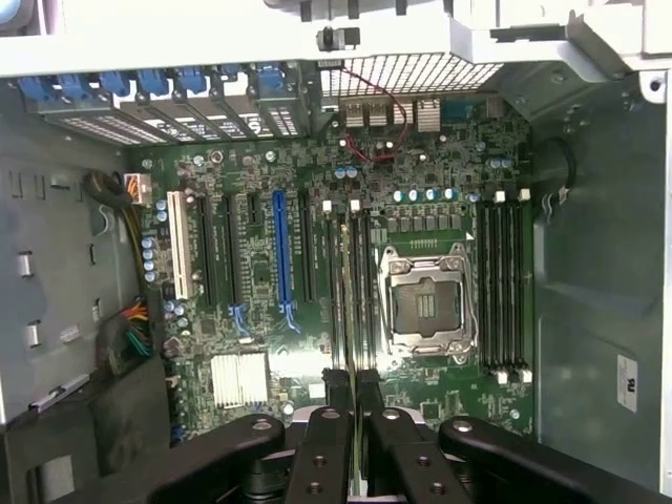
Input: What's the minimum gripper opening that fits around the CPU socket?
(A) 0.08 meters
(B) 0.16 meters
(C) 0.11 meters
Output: A
